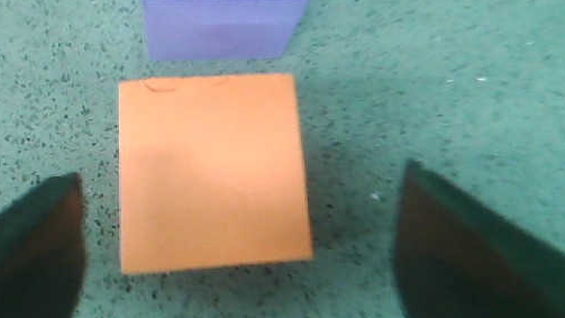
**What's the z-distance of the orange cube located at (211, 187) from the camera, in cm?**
17.1

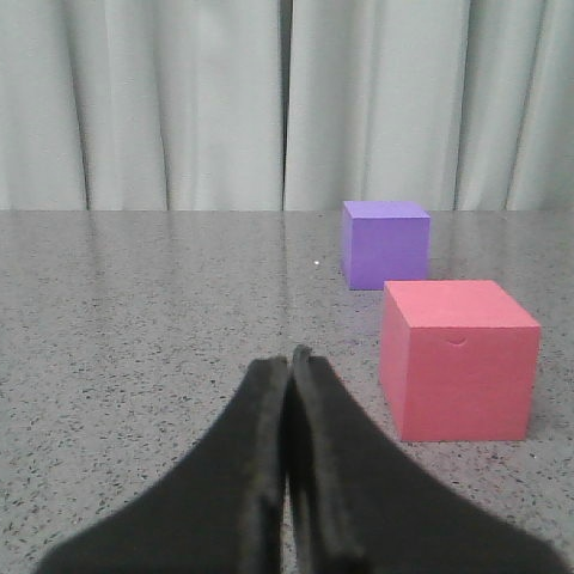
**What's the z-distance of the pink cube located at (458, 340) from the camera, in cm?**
27.1

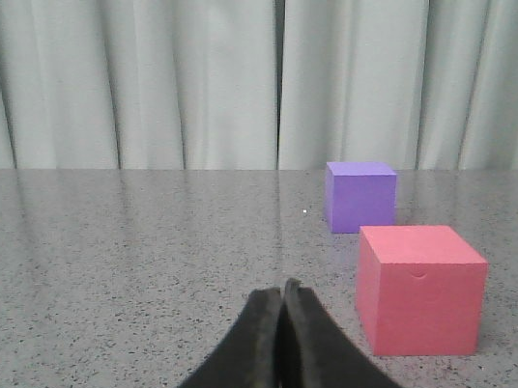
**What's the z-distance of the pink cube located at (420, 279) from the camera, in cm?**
27.1

